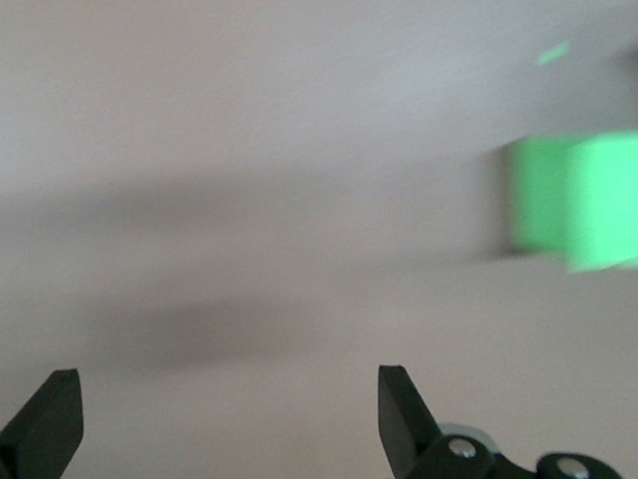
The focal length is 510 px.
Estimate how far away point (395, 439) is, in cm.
12.9
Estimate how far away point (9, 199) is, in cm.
29.2
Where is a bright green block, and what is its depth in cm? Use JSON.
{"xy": [594, 197], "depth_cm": 22.6}
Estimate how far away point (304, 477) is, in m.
0.306
